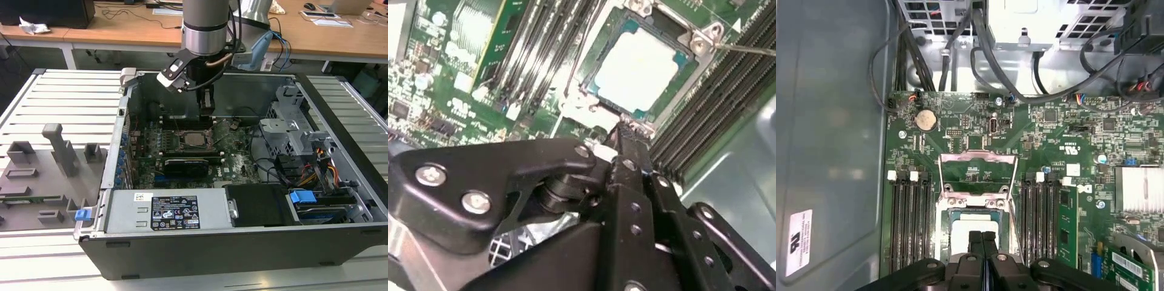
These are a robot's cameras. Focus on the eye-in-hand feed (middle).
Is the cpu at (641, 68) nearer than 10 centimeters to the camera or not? no
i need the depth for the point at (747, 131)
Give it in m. 0.219 meters
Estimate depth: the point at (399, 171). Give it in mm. 68 millimeters
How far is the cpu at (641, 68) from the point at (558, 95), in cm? 6.1 centimeters
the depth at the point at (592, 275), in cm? 6.9 centimeters
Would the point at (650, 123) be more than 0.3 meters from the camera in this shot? no
